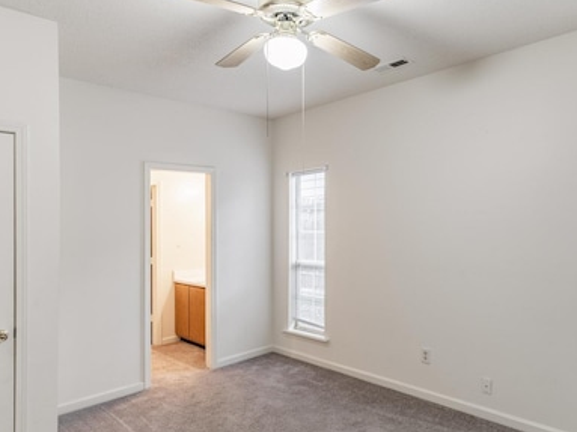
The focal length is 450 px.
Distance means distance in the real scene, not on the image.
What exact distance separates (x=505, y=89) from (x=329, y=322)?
2747 mm

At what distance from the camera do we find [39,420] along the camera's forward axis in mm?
2760

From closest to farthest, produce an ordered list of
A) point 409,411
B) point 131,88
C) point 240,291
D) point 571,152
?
1. point 571,152
2. point 409,411
3. point 131,88
4. point 240,291

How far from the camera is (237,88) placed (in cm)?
418

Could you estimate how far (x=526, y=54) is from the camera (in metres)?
3.01

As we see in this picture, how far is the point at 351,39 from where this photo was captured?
121 inches

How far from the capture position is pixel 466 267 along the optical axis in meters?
3.34

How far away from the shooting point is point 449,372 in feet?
11.2

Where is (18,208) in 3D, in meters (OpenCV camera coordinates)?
(-1.48, -0.03, 2.77)

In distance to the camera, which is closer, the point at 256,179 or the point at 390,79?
the point at 390,79

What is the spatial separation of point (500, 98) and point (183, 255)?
4409 millimetres

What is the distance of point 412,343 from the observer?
3742 millimetres

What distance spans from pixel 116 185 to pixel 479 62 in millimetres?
3231

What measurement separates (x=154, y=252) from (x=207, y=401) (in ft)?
8.19

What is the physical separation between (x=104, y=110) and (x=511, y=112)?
11.1 ft

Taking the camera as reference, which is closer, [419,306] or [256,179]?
[419,306]

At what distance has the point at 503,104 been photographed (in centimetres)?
313

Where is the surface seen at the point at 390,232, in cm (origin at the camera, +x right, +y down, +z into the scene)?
(94, 15, 397)

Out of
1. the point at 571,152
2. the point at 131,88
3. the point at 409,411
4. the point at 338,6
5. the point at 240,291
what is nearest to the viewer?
the point at 338,6

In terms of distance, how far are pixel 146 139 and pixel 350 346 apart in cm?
276

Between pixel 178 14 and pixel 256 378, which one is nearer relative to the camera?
pixel 178 14

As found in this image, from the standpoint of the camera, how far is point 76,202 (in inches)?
159

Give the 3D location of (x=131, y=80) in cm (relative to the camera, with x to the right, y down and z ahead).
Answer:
(-127, -112, 405)
